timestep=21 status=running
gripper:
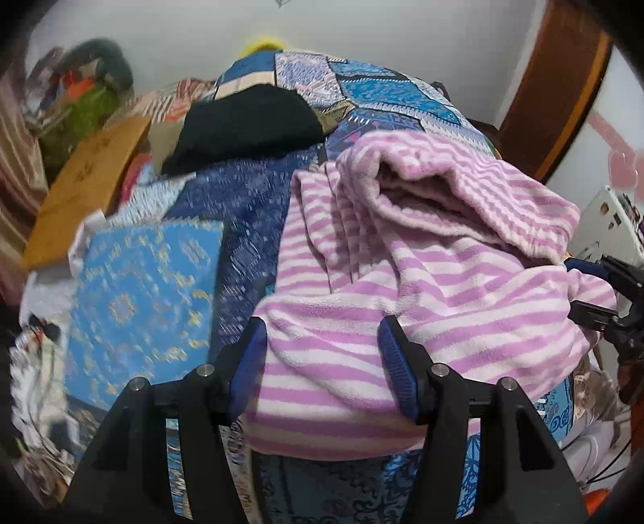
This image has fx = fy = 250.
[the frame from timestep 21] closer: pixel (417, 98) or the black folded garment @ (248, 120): the black folded garment @ (248, 120)
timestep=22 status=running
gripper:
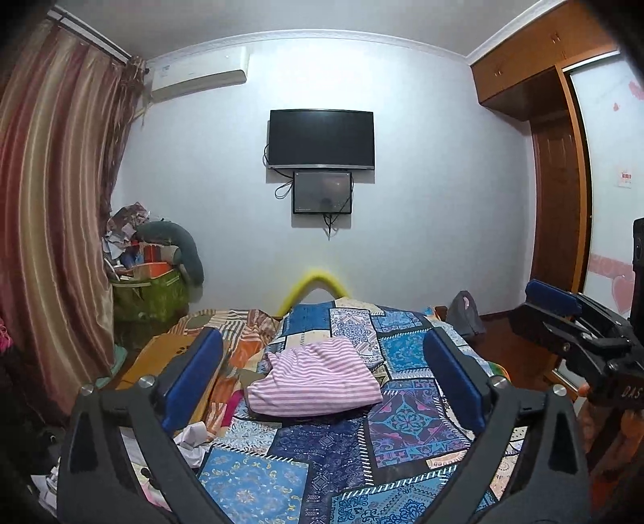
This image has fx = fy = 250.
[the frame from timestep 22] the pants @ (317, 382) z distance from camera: 52 cm
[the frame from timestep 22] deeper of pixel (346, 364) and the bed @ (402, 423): pixel (346, 364)
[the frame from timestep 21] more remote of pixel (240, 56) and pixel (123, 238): pixel (240, 56)
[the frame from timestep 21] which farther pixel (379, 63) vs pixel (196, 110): pixel (379, 63)
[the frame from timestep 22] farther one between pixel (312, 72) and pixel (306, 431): pixel (312, 72)
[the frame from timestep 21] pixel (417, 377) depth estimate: 7 cm
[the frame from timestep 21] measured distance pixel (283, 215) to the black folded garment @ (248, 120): 20 cm
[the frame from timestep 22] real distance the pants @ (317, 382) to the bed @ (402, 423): 22 cm
